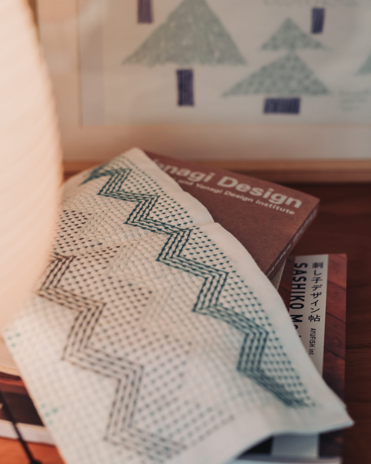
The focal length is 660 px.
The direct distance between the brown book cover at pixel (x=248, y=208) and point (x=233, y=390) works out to 21.2 cm.
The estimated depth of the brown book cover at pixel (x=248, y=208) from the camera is 64.4 cm.
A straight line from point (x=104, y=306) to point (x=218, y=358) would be 9.6 cm long.
